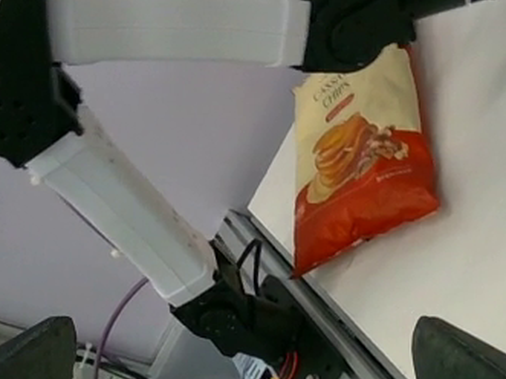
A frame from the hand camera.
sideways offset of the bag @ (x=367, y=178) from fingertips	Right: 11.6 cm
the bag @ (x=367, y=178) distance along gripper axis	33.7 cm
